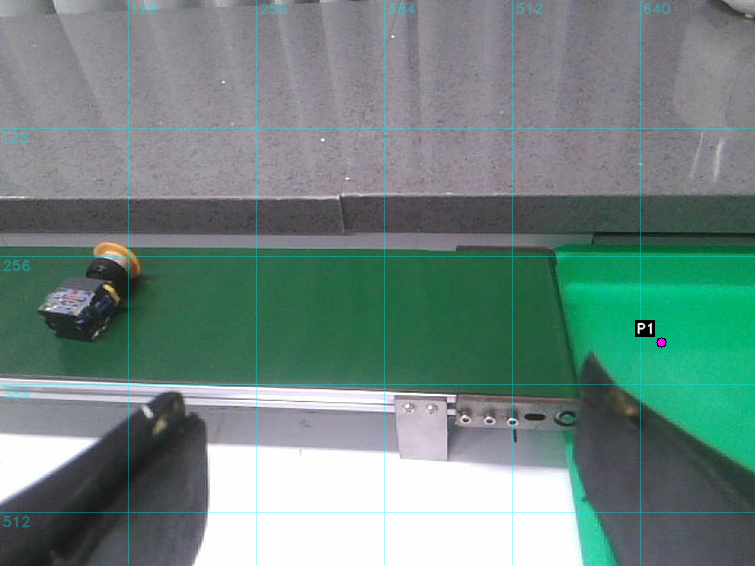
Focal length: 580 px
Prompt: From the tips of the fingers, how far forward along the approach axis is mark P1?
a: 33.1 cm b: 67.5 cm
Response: a

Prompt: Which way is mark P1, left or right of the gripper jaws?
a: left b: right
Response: b

